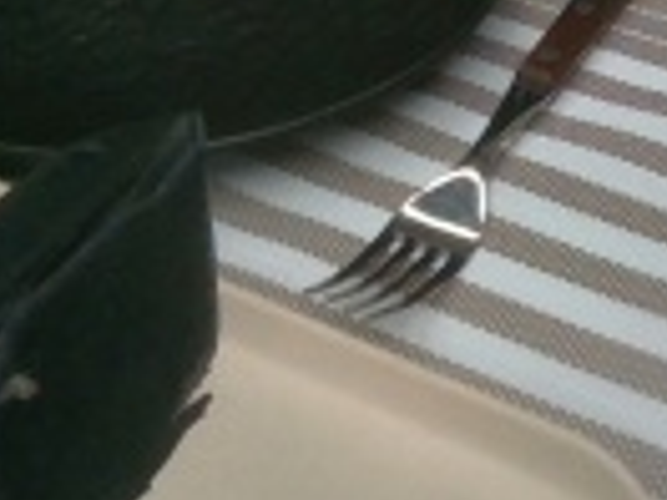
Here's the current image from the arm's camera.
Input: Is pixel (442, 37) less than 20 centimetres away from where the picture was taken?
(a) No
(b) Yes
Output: (a) No
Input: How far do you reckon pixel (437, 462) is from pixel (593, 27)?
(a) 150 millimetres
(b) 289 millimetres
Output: (a) 150 millimetres
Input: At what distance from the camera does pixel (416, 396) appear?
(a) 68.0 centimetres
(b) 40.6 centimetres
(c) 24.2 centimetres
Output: (c) 24.2 centimetres
